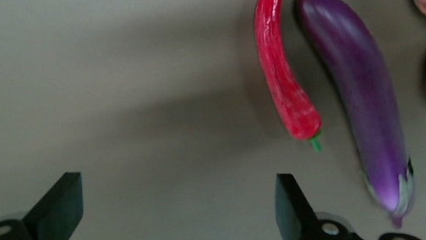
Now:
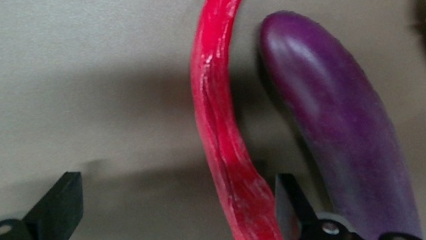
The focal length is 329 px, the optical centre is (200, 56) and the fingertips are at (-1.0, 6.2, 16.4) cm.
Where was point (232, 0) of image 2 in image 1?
out of view
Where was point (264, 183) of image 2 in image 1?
[303, 92]
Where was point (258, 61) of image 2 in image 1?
[296, 19]
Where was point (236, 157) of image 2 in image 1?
[286, 78]
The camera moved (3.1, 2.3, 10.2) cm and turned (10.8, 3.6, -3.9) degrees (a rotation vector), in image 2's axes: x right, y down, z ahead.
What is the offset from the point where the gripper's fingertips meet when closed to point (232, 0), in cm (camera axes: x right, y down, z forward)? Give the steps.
In image 1: out of view, so can't triangulate
Depth by eye ≈ 15.9 cm
Right of the camera = (x - centre x) · depth / focal length = (232 - 200) · 15.9 / 329 = 1.5 cm
Down from the camera = (y - centre y) · depth / focal length = (0 - 56) · 15.9 / 329 = -2.7 cm
From the fingertips = (right, down, depth) - fingertips = (1.5, -2.7, 15.9) - (-1.0, 6.2, 16.4) = (2.5, -8.9, -0.5) cm
Between the fingers? no
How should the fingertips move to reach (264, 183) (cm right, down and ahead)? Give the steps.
In image 1: (303, 92)
Lens distortion: small
With the camera's turn undone = (303, 92) rotated by (-10.8, -3.6, 3.9) degrees = (280, 162)
Shift in y = 162 - 183 = -21 px
Pixels from centre = 162 - 56 = 106 px
Depth = (focal length · move down - pixels from centre · move ahead) / shift = (329 · 2.3 - 106 · 10.2) / (-21) = (756.7 - 1081.2) / (-21) = -324.5 / (-21) = 15.5 cm
Right of the camera = (x - centre x) · depth / focal length = (264 - 200) · 15.5 / 329 = 3.0 cm
Down from the camera = (y - centre y) · depth / focal length = (183 - 56) · 15.5 / 329 = 6.0 cm
From the fingertips = (right, down, depth) - fingertips = (3.0, 6.0, 15.5) - (-1.0, 6.2, 16.4) = (4.0, -0.2, -0.9) cm
Between the fingers? maybe
